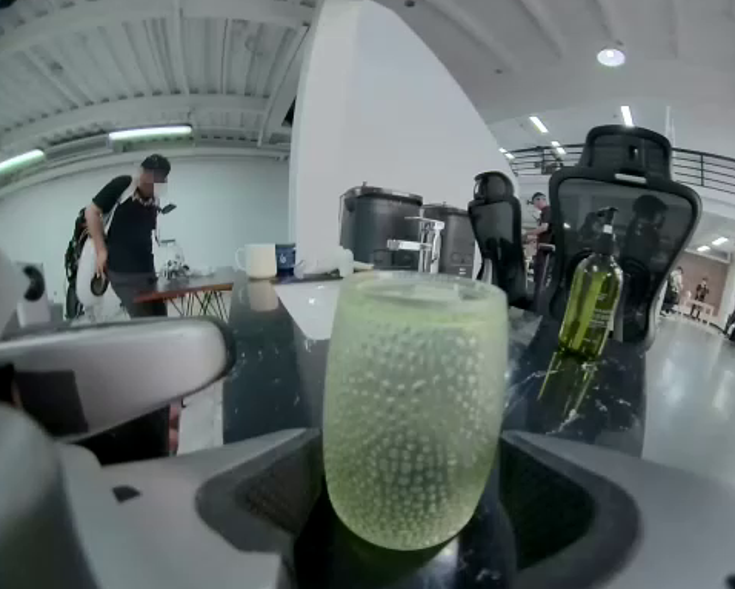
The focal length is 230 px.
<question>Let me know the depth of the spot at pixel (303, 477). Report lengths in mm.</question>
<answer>Approximately 69mm.</answer>
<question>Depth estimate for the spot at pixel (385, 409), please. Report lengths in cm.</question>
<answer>About 5.8cm from the camera.</answer>
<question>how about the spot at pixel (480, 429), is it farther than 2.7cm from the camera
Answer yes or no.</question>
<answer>Yes.</answer>
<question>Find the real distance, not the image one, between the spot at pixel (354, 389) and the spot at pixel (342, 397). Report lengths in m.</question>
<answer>My estimate is 0.006m.</answer>
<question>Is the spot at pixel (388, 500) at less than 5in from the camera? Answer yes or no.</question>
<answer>Yes.</answer>
